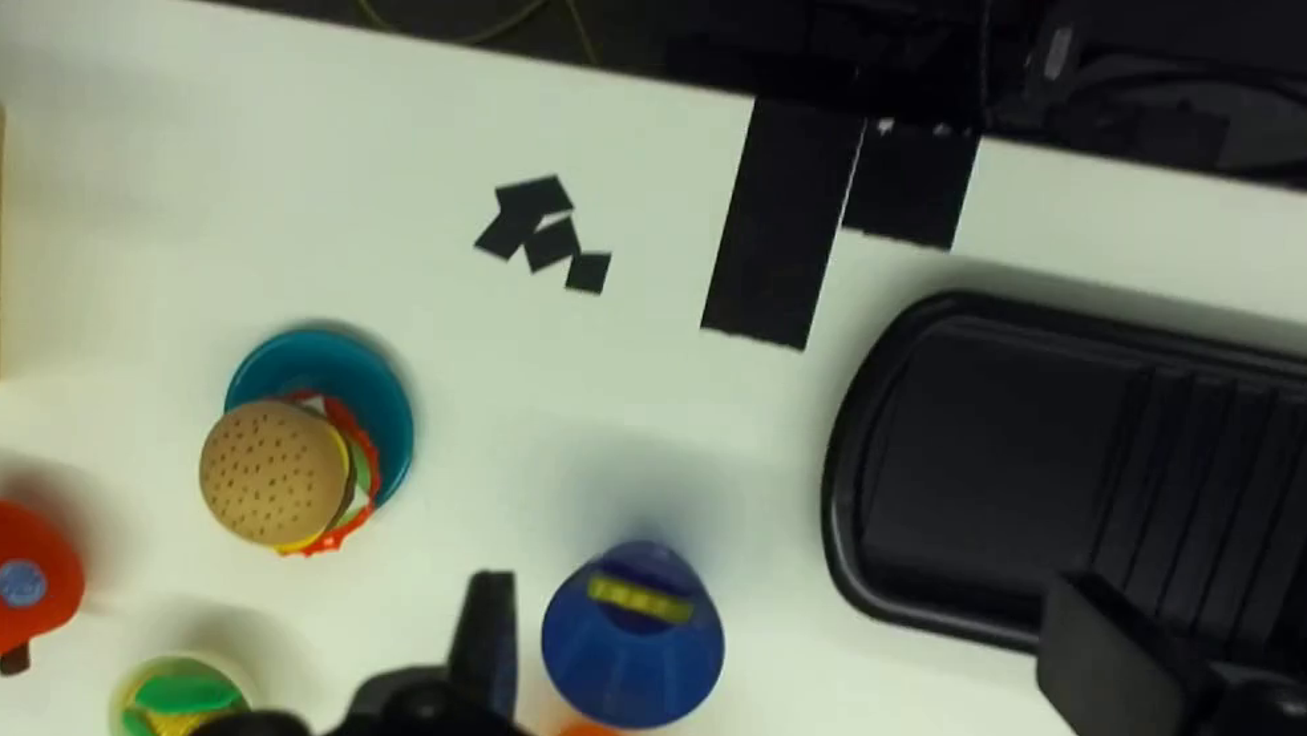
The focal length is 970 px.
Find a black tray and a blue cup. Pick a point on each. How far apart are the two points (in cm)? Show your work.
Black tray: at (979, 492), depth ~ 45.5 cm
Blue cup: at (635, 670), depth ~ 43.1 cm
Offset in the image plane ~ 18.0 cm
Depth offset = 45.5 - 43.1 = 2.4 cm
Total distance = sqrt(offset in the image plane**2 + depth offset**2) = sqrt(18.0**2 + 2.4**2) = 18.2 cm
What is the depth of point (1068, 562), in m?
0.455
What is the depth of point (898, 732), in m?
0.486
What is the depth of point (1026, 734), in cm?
47.7
